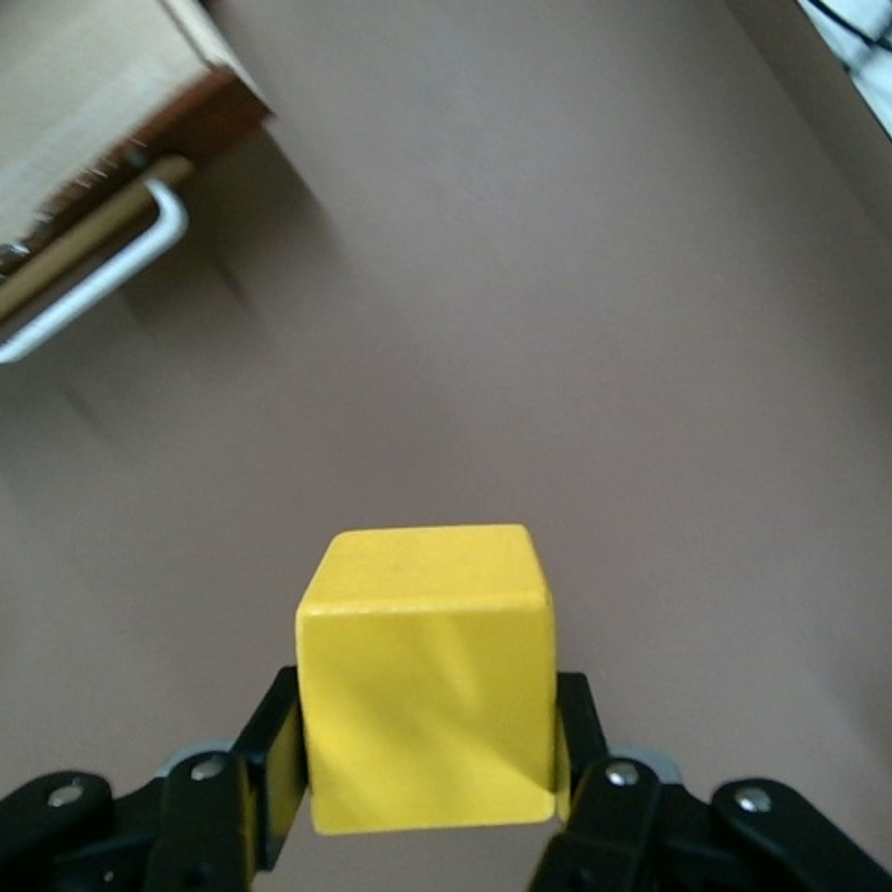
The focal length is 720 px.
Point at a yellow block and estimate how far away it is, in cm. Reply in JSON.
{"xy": [426, 627], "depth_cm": 14.0}
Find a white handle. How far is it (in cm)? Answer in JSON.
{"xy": [170, 227], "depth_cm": 44.6}
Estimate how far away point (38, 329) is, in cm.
45.3
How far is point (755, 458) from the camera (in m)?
0.57
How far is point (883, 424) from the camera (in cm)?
56.4
